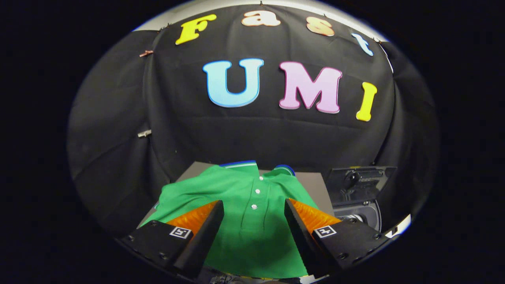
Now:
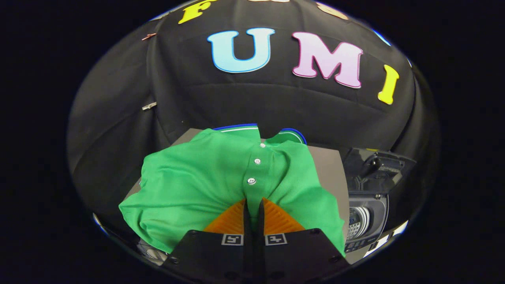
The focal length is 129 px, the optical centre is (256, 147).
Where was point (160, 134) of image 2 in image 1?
[155, 161]
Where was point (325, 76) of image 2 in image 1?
[307, 106]
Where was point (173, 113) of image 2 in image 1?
[168, 141]
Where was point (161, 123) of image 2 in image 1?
[155, 152]
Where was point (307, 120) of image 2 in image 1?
[293, 148]
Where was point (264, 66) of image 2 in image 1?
[254, 100]
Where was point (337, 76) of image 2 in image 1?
[318, 104]
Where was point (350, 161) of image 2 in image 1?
[332, 179]
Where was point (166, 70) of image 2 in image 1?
[162, 98]
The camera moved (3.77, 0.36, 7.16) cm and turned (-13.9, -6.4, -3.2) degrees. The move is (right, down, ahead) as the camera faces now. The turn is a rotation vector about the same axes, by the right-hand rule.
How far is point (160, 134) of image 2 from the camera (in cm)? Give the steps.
Match in image 1: (155, 161)
Lens distortion: too large to triangulate
Depth ≈ 80.7 cm
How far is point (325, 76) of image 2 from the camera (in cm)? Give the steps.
Match in image 1: (307, 106)
Lens distortion: too large to triangulate
Depth ≈ 46.5 cm
